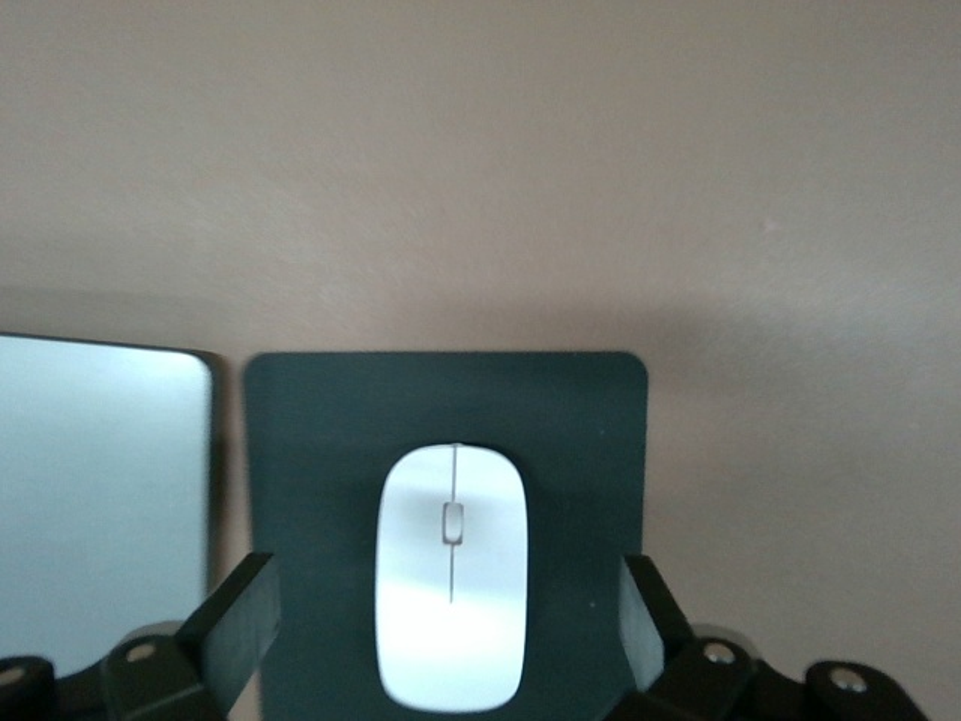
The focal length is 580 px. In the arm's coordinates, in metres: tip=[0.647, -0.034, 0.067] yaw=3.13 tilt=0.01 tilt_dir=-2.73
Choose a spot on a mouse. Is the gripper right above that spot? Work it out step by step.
Mouse: at (452, 517)
Where the gripper would land: (457, 515)
Error right in the image ≈ -0.002 m
Error up in the image ≈ -0.001 m
Image right, in the arm's axes = (cos(yaw), sin(yaw)) = (cos(3.13), sin(3.13)) = (-1.000, 0.012)
Image up, in the arm's axes = (-sin(yaw), cos(yaw)) = (-0.012, -1.000)
Move = error right · image right + error up · image up = -0.002 · (-1.000, 0.012) + (-0.001) · (-0.012, -1.000) = (0.002, 0.001) m
Goal = tip + move = (0.647, -0.034) + (0.002, 0.001) = (0.649, -0.033) m
Distance to move = √(0.002² + 0.001²) = 0.002 m
Lined up (within 0.02 m)? 0.002 < 0.02, so yes
